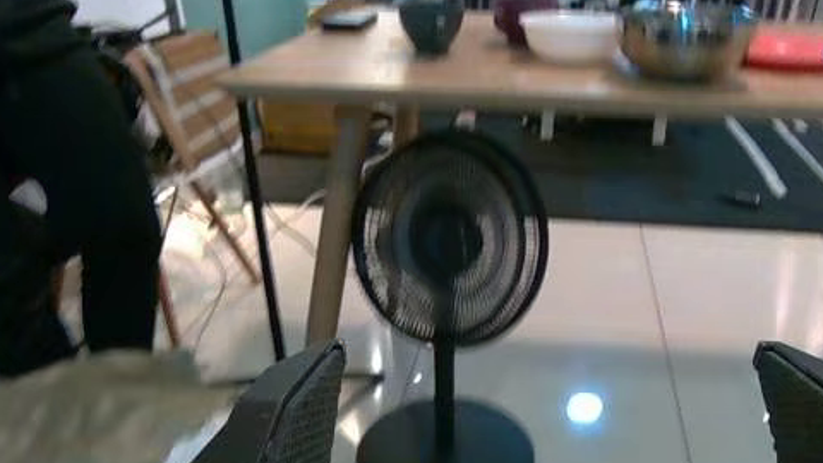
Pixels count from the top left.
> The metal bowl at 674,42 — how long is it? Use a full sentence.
The longest visible dimension of the metal bowl at 674,42 is 0.149 m.
